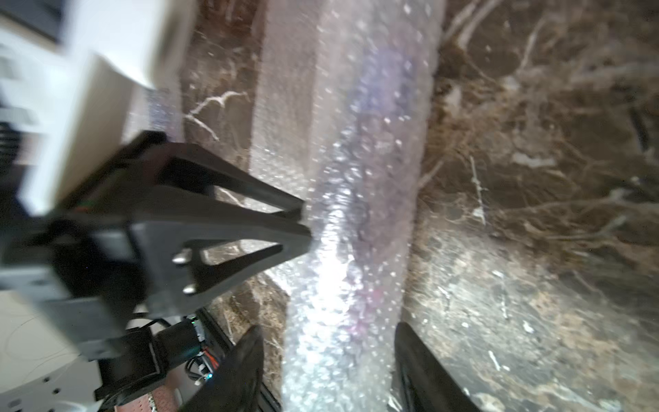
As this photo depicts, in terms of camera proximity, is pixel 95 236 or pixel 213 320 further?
pixel 213 320

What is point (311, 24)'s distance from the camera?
18.1 centimetres

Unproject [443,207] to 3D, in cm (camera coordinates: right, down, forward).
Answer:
(6.9, 0.1, 13.7)

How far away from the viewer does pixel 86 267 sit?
0.280ft

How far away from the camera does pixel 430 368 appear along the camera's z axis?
69mm

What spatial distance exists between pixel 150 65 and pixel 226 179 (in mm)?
65

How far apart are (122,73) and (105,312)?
0.276 feet

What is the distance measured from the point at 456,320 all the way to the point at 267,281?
20.1 centimetres

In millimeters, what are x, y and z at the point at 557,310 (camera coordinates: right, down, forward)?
(110, 47, 110)

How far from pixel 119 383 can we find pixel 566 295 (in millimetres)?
483

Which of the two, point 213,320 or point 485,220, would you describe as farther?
point 213,320

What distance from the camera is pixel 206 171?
13.0 cm

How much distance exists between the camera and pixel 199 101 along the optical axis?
324 millimetres

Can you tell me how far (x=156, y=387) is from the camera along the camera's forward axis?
0.357 meters

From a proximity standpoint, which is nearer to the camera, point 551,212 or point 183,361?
point 551,212

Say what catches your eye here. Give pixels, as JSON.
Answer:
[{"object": "roll", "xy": [378, 106]}]

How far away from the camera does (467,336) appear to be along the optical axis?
13.8 cm

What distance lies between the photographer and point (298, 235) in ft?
0.418
